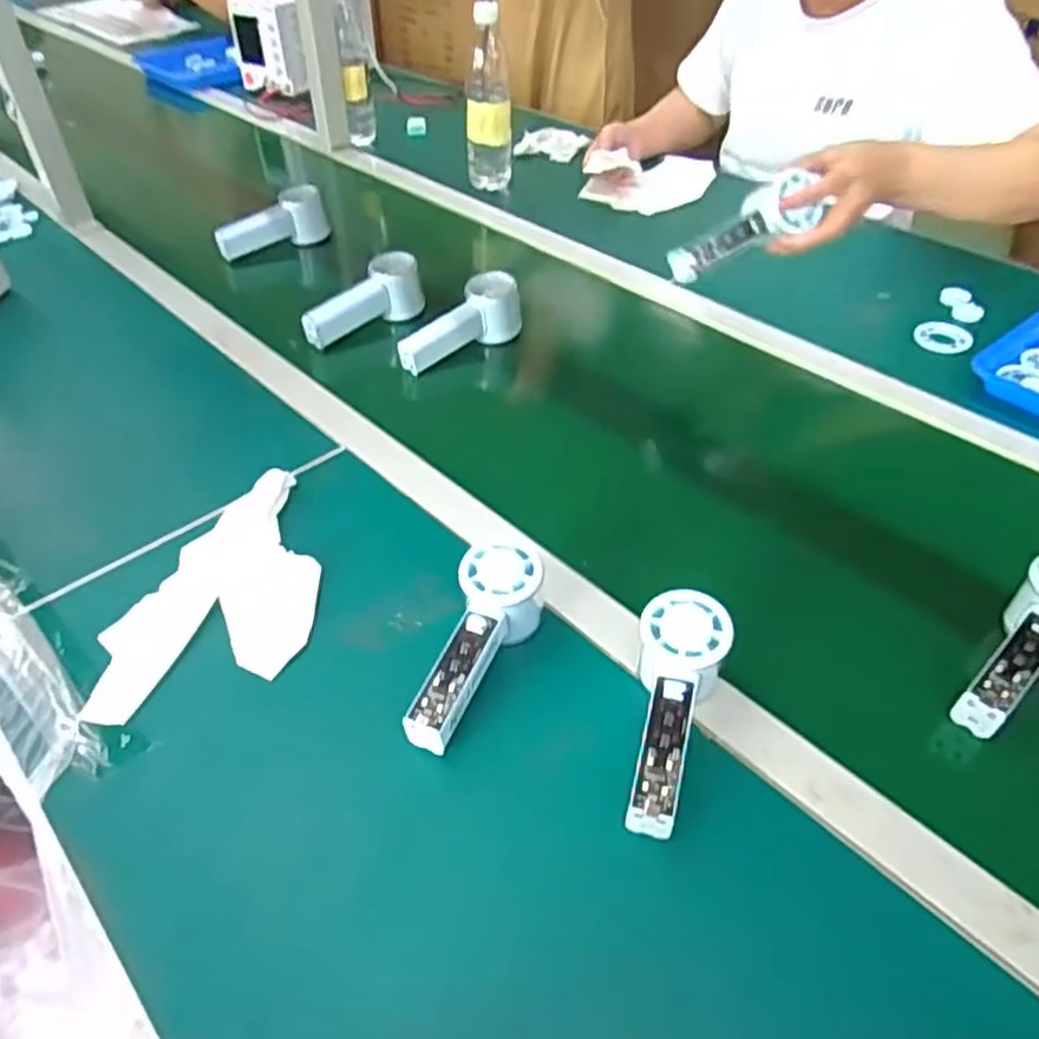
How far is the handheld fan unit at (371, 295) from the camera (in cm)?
87.5
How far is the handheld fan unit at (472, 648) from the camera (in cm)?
53.1
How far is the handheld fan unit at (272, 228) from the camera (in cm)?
103.0
